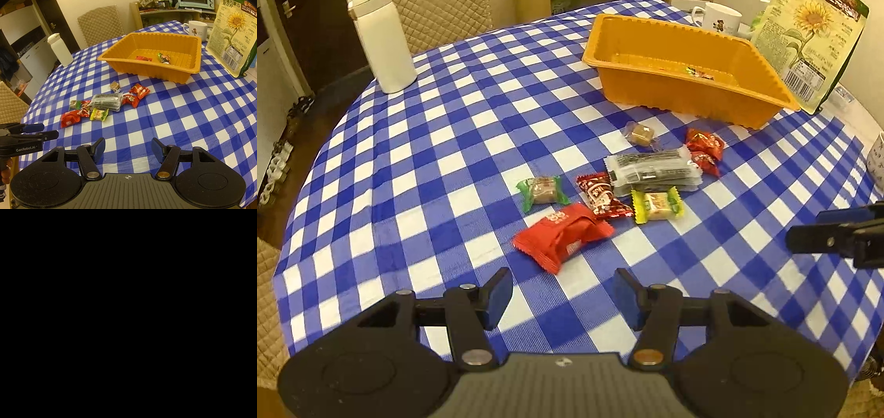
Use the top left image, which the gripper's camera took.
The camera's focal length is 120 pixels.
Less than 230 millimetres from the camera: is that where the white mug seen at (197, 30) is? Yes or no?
no
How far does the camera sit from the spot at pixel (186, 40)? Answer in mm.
roughly 312 millimetres
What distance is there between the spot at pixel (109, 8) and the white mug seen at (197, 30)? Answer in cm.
roughly 98.2 centimetres
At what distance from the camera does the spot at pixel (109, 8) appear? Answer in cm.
roughly 85.9 centimetres
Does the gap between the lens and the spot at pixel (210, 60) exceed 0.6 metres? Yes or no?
no
